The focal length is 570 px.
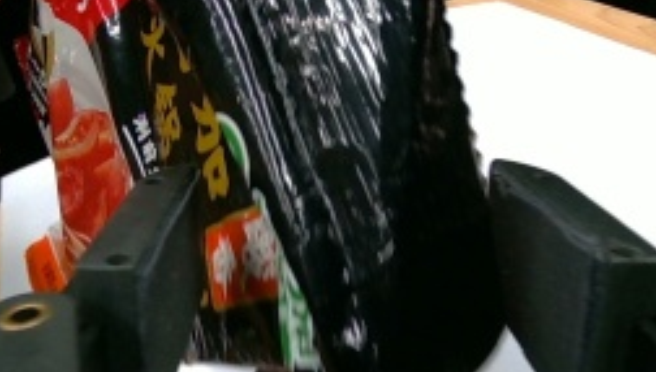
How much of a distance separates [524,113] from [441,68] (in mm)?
329

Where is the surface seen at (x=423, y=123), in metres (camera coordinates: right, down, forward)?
(0.018, -0.012, 0.107)

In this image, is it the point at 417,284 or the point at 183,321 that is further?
the point at 417,284

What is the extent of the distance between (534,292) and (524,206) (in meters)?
0.01

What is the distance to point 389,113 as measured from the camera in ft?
0.34

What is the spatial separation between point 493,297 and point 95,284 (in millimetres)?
64

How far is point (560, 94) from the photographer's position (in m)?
0.42

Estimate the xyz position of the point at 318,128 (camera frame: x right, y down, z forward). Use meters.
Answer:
(-0.002, -0.011, 0.107)

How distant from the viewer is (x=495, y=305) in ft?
0.32

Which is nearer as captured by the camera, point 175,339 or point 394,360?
point 175,339

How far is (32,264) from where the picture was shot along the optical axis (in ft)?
1.26

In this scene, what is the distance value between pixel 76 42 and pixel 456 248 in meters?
0.13

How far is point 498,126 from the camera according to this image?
411 mm

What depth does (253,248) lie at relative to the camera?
10.3 cm

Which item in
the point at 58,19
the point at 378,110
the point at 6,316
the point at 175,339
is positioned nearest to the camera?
the point at 6,316

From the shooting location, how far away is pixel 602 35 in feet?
1.61

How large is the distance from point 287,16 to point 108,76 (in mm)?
74

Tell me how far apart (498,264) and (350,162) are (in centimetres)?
3.1

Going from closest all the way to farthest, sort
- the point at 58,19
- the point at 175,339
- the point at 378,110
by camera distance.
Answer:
1. the point at 175,339
2. the point at 378,110
3. the point at 58,19

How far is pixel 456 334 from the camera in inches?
4.16

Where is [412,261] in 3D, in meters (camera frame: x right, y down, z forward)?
(0.016, 0.014, 0.107)

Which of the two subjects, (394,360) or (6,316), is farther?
(394,360)

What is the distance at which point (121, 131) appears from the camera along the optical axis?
160 mm
